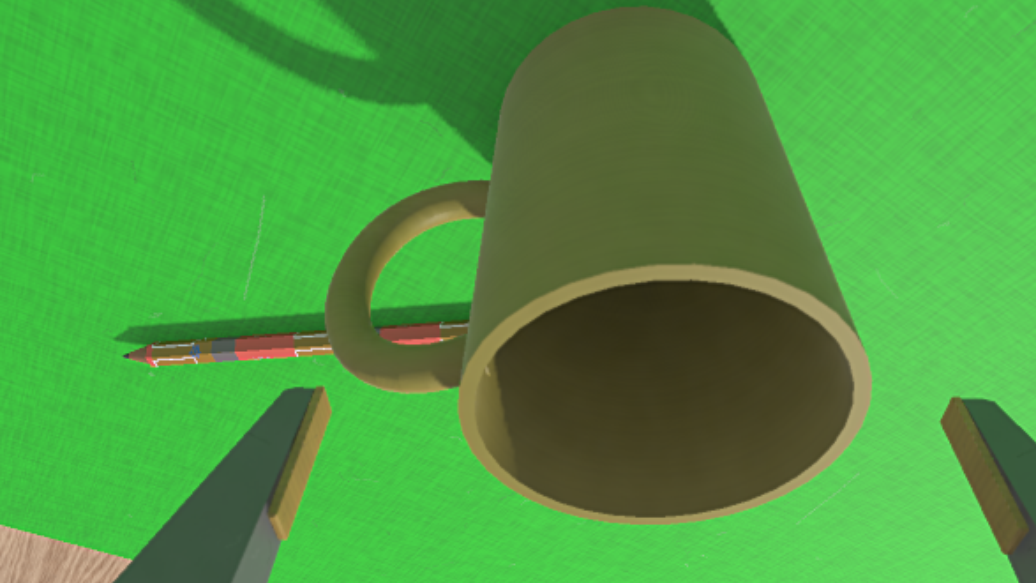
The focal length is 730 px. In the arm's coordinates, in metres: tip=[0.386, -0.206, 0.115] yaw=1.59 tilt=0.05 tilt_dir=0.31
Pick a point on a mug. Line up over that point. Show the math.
Mug: pixel (636, 366)
Where the gripper would land: (612, 125)
Error right in the picture ≈ 0.005 m
Error up in the picture ≈ -0.039 m
Picture right, in the arm's axes = (cos(yaw), sin(yaw)) = (cos(1.59), sin(1.59)) = (-0.019, 1.000)
Picture up, in the arm's axes = (-sin(yaw), cos(yaw)) = (-1.000, -0.019)
Move = error right · picture right + error up · picture up = 0.005 · (-0.019, 1.000) + (-0.039) · (-1.000, -0.019) = (0.039, 0.006) m
Target = tip + move = (0.386, -0.206) + (0.039, 0.006) = (0.425, -0.200) m
Distance to move = √(0.039² + 0.006²) = 0.039 m
Lined up before moving (within 0.02 m)? 0.039 ≥ 0.02, so no
